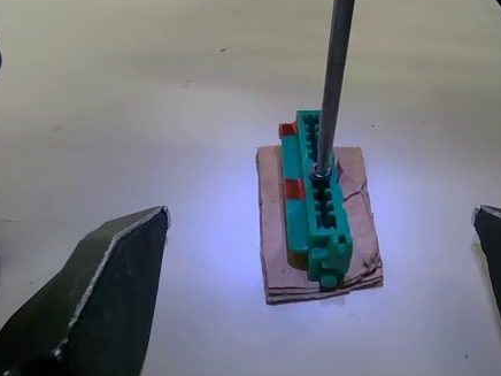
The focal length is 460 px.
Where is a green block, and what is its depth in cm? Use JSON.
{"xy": [316, 220], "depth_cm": 9.5}
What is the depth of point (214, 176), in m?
0.125
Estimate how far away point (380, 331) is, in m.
0.093
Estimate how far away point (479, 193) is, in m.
0.119
